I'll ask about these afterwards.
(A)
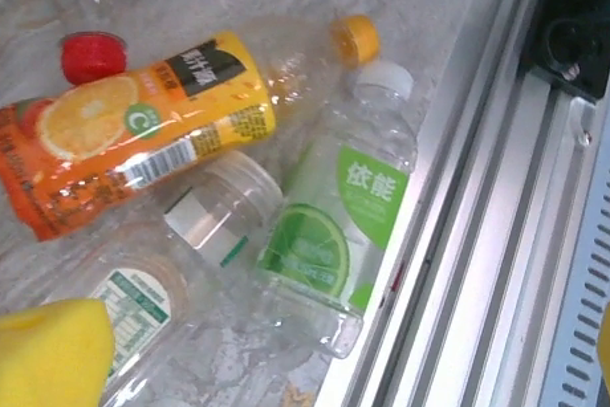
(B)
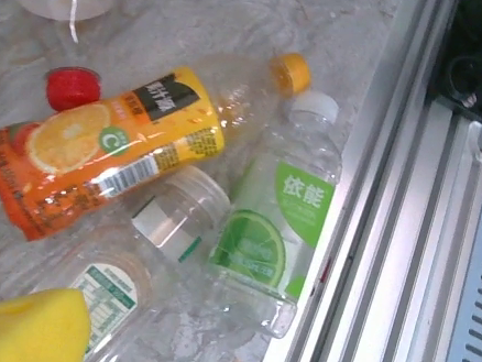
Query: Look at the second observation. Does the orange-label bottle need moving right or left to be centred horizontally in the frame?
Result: right
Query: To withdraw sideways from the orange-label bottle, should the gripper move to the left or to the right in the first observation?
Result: right
